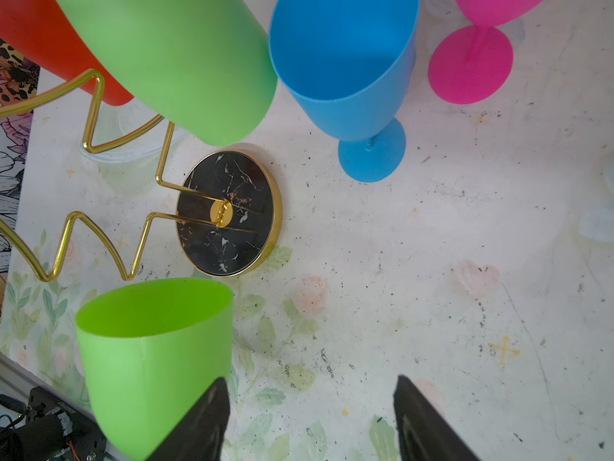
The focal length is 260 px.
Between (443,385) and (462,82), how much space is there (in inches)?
11.39

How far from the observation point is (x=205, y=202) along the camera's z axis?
348mm

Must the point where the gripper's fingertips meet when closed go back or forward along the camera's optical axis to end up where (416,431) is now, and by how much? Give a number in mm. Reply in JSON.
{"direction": "back", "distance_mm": 22}

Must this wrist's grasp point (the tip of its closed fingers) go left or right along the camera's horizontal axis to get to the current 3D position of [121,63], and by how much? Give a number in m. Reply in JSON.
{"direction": "left", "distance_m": 0.088}

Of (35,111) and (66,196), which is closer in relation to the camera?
(66,196)

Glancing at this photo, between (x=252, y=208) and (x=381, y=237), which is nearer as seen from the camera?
(x=381, y=237)

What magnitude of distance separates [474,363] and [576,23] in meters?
0.310

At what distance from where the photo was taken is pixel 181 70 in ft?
0.433

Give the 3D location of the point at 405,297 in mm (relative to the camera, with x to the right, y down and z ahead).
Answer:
(106, 68, 271)

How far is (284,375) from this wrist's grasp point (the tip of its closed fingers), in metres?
0.248

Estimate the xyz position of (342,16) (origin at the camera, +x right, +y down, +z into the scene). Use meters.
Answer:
(0.024, -0.134, 0.180)

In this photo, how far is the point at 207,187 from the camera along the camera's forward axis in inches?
13.72

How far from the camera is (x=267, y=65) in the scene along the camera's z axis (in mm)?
167

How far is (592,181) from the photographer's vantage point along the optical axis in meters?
0.227

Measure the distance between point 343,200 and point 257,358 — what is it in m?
0.215

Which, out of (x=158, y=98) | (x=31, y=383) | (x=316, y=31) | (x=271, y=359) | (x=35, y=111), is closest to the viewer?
(x=158, y=98)

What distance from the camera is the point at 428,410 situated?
0.072 metres

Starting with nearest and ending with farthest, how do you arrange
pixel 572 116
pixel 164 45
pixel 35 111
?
pixel 164 45, pixel 572 116, pixel 35 111

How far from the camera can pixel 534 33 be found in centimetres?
25.3

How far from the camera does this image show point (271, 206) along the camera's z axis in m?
0.312

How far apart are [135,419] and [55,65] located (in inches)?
8.98

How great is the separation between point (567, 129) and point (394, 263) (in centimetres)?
19.1

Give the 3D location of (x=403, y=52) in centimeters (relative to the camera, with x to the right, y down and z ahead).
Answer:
(4.7, -8.0, 12.9)

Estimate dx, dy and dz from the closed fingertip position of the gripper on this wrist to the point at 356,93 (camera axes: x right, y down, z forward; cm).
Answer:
(2.5, -12.0, 4.3)

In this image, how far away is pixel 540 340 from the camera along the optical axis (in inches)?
8.98

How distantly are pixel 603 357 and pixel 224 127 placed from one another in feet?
1.154

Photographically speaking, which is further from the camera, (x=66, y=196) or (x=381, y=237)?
(x=66, y=196)
